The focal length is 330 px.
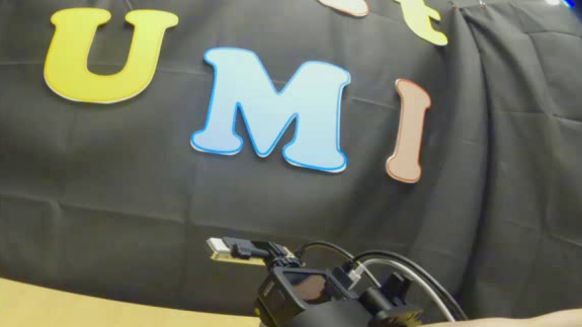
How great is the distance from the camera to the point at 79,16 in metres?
0.695

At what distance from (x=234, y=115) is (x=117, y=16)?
46.9cm

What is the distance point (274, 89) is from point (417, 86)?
52.1 centimetres

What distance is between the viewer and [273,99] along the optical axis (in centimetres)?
85.0

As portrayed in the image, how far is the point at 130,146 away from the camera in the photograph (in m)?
0.703

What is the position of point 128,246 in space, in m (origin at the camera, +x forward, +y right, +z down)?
(0.664, -0.378, 0.218)

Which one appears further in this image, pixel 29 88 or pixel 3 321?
pixel 29 88

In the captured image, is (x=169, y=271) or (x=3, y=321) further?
(x=169, y=271)

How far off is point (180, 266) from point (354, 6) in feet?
3.700

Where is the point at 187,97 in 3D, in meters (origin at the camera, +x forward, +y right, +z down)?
(0.775, -0.245, -0.194)

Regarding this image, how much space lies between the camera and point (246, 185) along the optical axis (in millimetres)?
790

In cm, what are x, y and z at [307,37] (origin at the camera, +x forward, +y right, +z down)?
(93.3, 8.1, -43.2)

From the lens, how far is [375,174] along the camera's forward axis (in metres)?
0.925

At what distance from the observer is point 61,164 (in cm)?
62.7

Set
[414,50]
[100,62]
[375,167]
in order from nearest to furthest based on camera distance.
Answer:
1. [100,62]
2. [375,167]
3. [414,50]

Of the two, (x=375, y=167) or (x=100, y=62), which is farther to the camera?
(x=375, y=167)

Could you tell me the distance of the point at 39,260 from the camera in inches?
22.39

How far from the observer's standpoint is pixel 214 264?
73.6 cm

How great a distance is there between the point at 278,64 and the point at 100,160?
56.1 centimetres

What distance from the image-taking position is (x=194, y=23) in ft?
2.682

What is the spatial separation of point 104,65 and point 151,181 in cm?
38.6

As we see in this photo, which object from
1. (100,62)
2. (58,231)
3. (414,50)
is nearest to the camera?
(58,231)

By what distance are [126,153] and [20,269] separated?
0.440 metres
